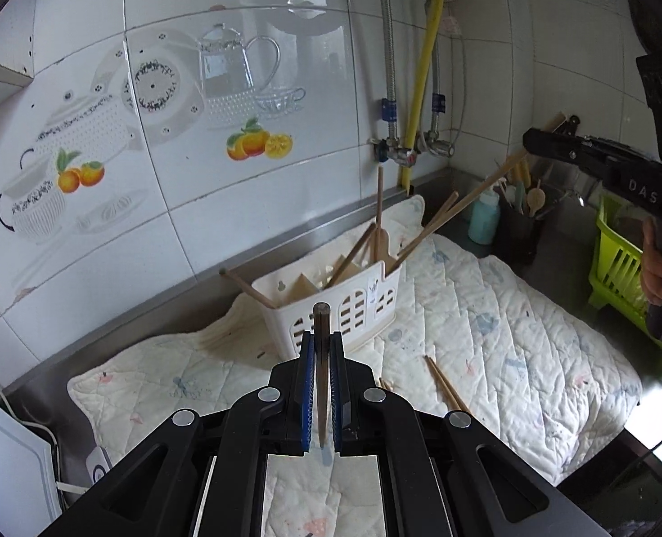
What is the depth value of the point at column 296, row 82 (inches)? Roughly 13.0 inches
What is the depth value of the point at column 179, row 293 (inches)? Roughly 13.8 inches
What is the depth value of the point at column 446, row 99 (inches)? Roughly 21.1 inches
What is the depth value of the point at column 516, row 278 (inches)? Roughly 18.7 inches
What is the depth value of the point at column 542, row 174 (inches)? Roughly 24.2 inches
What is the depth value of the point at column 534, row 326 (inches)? Roughly 14.9 inches
